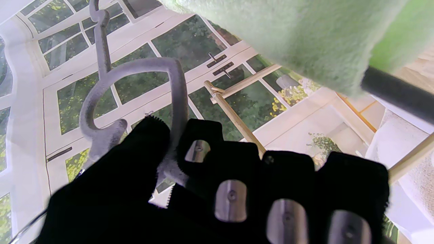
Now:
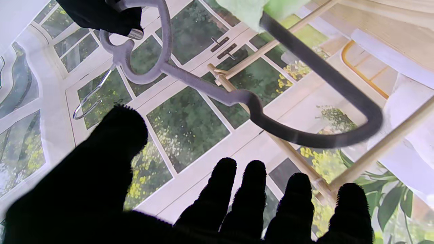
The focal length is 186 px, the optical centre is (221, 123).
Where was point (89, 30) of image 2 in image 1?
[81, 30]
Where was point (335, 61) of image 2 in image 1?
[328, 91]
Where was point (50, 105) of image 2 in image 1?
[23, 103]
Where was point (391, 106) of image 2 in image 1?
[377, 140]
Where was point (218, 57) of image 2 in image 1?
[214, 74]
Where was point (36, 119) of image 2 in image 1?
[4, 117]
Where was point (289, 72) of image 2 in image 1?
[283, 96]
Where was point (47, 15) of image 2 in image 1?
[37, 9]
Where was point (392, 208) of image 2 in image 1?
out of view
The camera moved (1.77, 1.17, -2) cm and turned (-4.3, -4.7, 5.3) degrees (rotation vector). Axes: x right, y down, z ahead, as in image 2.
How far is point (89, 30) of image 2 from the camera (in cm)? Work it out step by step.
Same point in image 1: (81, 30)
Lens distortion: small
With the camera's turn undone = (81, 30) rotated by (4.3, 4.7, -5.3) degrees = (91, 31)
Parallax in x = 91 - 89 = 2 px, too small to triangulate
Depth by eye: about 76.7 cm
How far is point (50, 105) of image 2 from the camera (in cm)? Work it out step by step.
Same point in image 1: (23, 103)
Lens distortion: too large to triangulate
Depth by eye: about 67.7 cm
